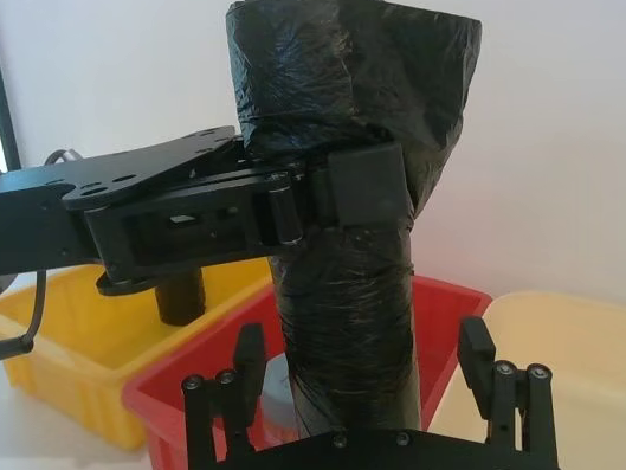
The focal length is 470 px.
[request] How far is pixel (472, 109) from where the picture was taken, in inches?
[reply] Approximately 16.6 inches
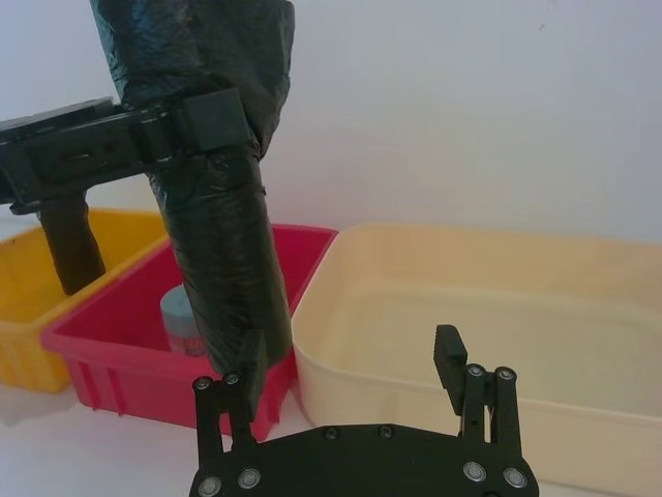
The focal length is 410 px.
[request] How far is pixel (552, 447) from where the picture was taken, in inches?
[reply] Approximately 9.6 inches
